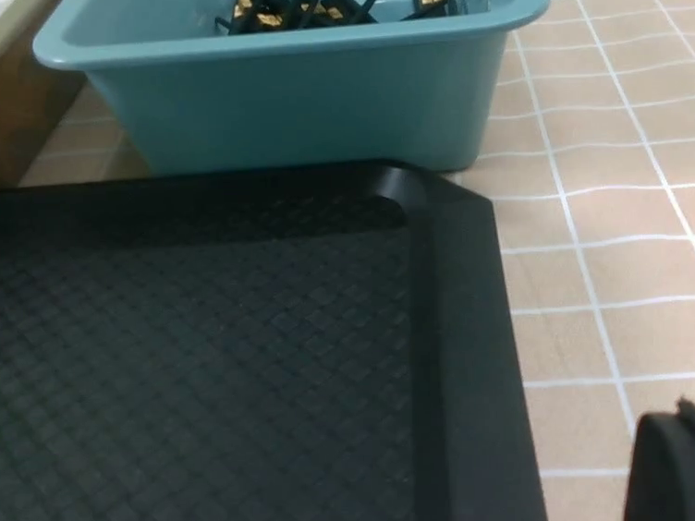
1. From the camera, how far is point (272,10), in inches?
22.9 in
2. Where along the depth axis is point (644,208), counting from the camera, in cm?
38.9 cm
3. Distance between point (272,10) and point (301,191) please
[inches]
8.6 in
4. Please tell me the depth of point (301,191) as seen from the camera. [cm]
41.4 cm
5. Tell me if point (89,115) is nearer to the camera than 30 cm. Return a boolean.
false
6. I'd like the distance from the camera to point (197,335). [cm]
35.4 cm
